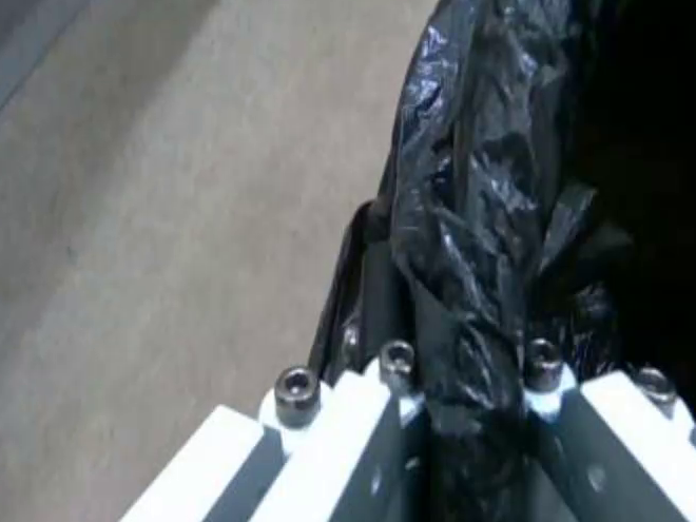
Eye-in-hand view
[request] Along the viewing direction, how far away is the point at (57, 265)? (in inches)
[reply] 18.5
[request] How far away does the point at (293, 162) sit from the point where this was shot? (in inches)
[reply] 21.1
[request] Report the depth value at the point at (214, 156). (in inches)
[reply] 20.9
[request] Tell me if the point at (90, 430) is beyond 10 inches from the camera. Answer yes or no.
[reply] Yes.
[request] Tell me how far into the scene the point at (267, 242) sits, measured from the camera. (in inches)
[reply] 19.7
